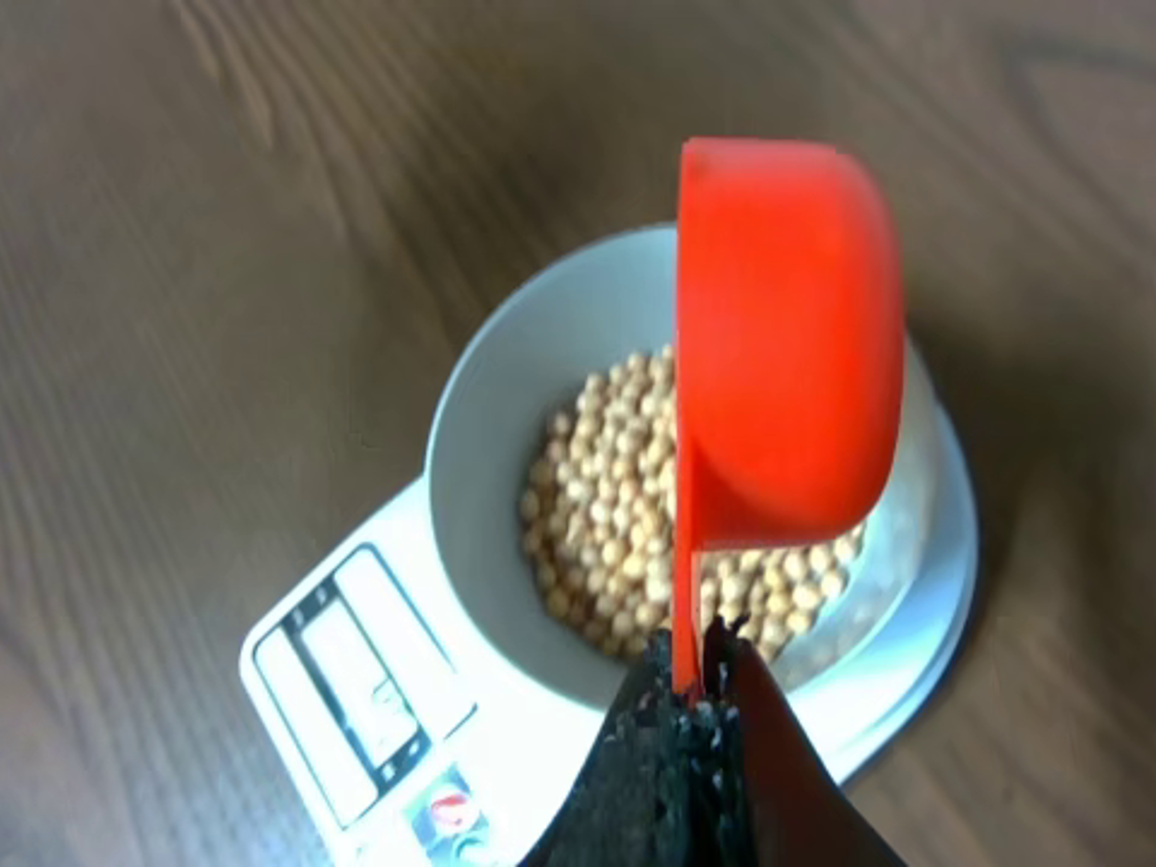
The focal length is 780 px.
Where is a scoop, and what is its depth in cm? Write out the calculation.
Pixel: (786, 239)
Endpoints: (677, 415), (896, 418)
Span in the image = √((896 - 677)² + (418 - 415)²) = 219 px
Real span ≈ 2.8 cm
Depth = focal length · real span / span in the image = 780 · 2.8 / 219 = 10.0 cm
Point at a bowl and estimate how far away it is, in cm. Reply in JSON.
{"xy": [593, 311], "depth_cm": 21.5}
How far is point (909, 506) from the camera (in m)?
0.176
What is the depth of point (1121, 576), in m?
0.234
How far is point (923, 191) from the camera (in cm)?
29.3
